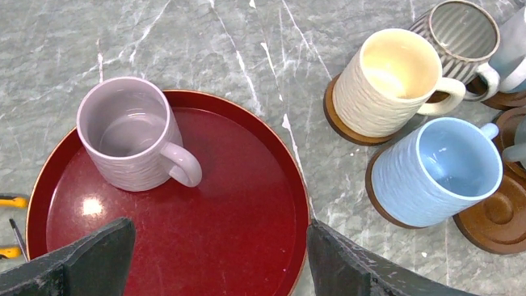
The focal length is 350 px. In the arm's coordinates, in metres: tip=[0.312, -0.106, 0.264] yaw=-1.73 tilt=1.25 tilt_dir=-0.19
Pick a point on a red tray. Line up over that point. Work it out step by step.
Red tray: pixel (216, 268)
Going straight down, the gripper lands at: (208, 278)
Error right in the picture ≈ 0.007 m
Error up in the picture ≈ 0.011 m
Picture right, in the arm's axes = (cos(yaw), sin(yaw)) = (cos(-1.73), sin(-1.73)) = (-0.159, -0.987)
Picture up, in the arm's axes = (-sin(yaw), cos(yaw)) = (0.987, -0.159)
Move = error right × picture right + error up × picture up = 0.007 × (-0.159, -0.987) + 0.011 × (0.987, -0.159) = (0.010, -0.009) m
Goal = tip + move = (0.312, -0.106) + (0.010, -0.009) = (0.322, -0.115) m
Distance to move = √(0.010² + (-0.009)²) = 0.013 m
Lined up before the move (within 0.02 m)? 0.013 < 0.02, so yes
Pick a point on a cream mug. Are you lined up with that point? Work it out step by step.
Cream mug: pixel (389, 80)
Going straight down, the gripper lands at: (208, 278)
Error right in the picture ≈ 0.209 m
Error up in the picture ≈ 0.228 m
Picture right, in the arm's axes = (cos(yaw), sin(yaw)) = (cos(-1.73), sin(-1.73)) = (-0.159, -0.987)
Picture up, in the arm's axes = (-sin(yaw), cos(yaw)) = (0.987, -0.159)
Move = error right × picture right + error up × picture up = 0.209 × (-0.159, -0.987) + 0.228 × (0.987, -0.159) = (0.192, -0.243) m
Goal = tip + move = (0.312, -0.106) + (0.192, -0.243) = (0.504, -0.349) m
Distance to move = √(0.192² + (-0.243)²) = 0.310 m
Lined up (within 0.02 m)? 0.310 ≥ 0.02, so no
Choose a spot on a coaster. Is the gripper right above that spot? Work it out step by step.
Coaster: pixel (499, 223)
Going straight down, the gripper lands at: (208, 278)
Error right in the picture ≈ 0.351 m
Error up in the picture ≈ 0.067 m
Picture right, in the arm's axes = (cos(yaw), sin(yaw)) = (cos(-1.73), sin(-1.73)) = (-0.159, -0.987)
Picture up, in the arm's axes = (-sin(yaw), cos(yaw)) = (0.987, -0.159)
Move = error right × picture right + error up × picture up = 0.351 × (-0.159, -0.987) + 0.067 × (0.987, -0.159) = (0.010, -0.357) m
Goal = tip + move = (0.312, -0.106) + (0.010, -0.357) = (0.322, -0.463) m
Distance to move = √(0.010² + (-0.357)²) = 0.357 m
Lined up (within 0.02 m)? 0.357 ≥ 0.02, so no
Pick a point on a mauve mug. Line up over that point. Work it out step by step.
Mauve mug: pixel (128, 132)
Going straight down, the gripper lands at: (208, 278)
Error right in the picture ≈ -0.103 m
Error up in the picture ≈ 0.169 m
Picture right, in the arm's axes = (cos(yaw), sin(yaw)) = (cos(-1.73), sin(-1.73)) = (-0.159, -0.987)
Picture up, in the arm's axes = (-sin(yaw), cos(yaw)) = (0.987, -0.159)
Move = error right × picture right + error up × picture up = -0.103 × (-0.159, -0.987) + 0.169 × (0.987, -0.159) = (0.183, 0.075) m
Goal = tip + move = (0.312, -0.106) + (0.183, 0.075) = (0.495, -0.031) m
Distance to move = √(0.183² + 0.075²) = 0.198 m
Lined up before the move (within 0.02 m)? 0.198 ≥ 0.02, so no
